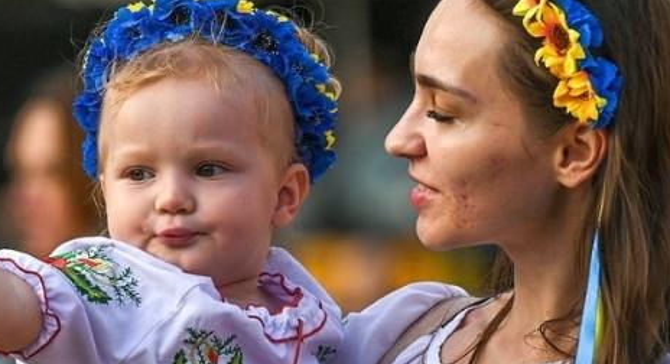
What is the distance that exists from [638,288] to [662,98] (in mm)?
321

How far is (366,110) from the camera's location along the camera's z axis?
16.8 metres

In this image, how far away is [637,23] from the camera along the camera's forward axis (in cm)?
534

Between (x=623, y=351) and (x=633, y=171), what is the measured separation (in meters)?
0.33

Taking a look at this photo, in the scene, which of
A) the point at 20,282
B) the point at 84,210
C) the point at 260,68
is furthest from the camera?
the point at 84,210

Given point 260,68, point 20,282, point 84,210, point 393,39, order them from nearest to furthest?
point 20,282, point 260,68, point 84,210, point 393,39

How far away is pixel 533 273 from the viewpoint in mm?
5600

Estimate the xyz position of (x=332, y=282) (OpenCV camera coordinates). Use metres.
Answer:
(-0.01, 0.44, 15.97)

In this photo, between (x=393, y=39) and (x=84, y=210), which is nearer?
(x=84, y=210)

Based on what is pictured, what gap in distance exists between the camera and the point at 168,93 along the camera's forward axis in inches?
218

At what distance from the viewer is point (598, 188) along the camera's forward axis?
17.6 ft

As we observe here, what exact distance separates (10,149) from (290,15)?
14.3 ft

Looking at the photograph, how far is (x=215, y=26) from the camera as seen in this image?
5.80 m

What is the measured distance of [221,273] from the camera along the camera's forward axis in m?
5.59

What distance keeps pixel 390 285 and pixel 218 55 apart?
10.2 m

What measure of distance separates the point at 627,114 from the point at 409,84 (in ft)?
39.5

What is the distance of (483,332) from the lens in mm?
5727

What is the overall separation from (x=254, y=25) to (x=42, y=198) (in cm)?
395

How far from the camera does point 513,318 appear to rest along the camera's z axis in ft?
18.6

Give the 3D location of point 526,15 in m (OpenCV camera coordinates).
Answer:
(0.28, -0.25, 5.34)

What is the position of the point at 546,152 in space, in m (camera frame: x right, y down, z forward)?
(0.32, -0.04, 5.41)

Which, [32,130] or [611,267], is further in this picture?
[32,130]

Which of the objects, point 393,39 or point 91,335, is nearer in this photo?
point 91,335
